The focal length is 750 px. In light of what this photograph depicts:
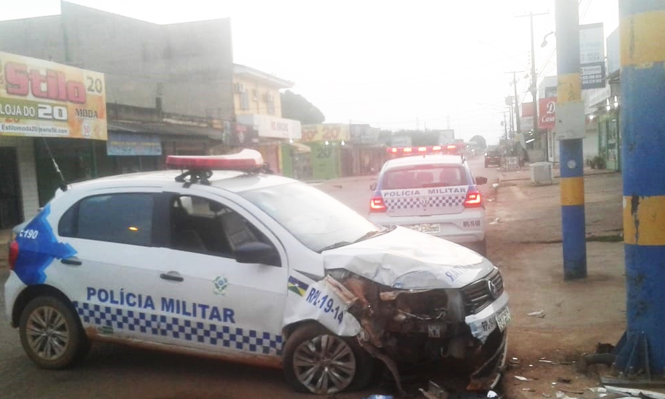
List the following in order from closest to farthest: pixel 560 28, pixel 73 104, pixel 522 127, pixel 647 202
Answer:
pixel 647 202 < pixel 560 28 < pixel 73 104 < pixel 522 127

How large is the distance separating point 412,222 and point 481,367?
17.3ft

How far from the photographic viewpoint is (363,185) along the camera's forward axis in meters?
44.3

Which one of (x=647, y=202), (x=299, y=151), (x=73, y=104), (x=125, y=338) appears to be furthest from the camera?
(x=299, y=151)

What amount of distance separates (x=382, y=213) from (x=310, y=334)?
223 inches

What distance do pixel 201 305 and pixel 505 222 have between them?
43.5 ft

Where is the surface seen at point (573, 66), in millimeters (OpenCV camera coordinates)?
(2999, -1654, 9402)

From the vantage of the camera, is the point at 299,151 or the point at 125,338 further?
the point at 299,151

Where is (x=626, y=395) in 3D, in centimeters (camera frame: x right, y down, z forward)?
(199, 133, 507)

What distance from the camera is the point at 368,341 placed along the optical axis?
17.9 feet

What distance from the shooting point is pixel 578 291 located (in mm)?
8899

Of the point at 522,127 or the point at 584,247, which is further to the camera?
the point at 522,127

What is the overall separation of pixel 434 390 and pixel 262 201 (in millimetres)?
2077

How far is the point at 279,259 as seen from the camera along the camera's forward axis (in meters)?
5.80

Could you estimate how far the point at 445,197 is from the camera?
11.0m

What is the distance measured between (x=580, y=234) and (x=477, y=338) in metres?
4.66

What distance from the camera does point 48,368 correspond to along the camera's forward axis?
6.64 metres

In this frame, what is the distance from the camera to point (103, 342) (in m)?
6.53

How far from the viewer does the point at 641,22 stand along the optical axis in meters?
5.36

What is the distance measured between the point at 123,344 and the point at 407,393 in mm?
2488

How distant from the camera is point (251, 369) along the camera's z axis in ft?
21.3

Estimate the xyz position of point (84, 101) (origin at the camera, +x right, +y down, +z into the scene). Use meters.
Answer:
(-7.60, -3.00, 23.32)

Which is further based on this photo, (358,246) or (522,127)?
(522,127)
